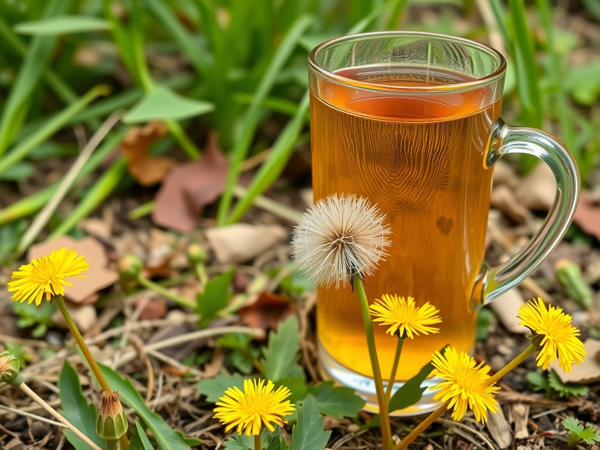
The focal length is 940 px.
camera range to the mug rim at (409, 88) (millimetres) ... 308
distance camera to the clear glass handle at (555, 214) (millimetres) ... 351
estimated 3D distance, the withered flower head at (341, 240) to the mug base at (368, 385) (millimetres) ... 82
depth to the mug base at (368, 385) (millimetres) ... 366
the glass mug at (423, 188) camera depth (millimetres) ... 333
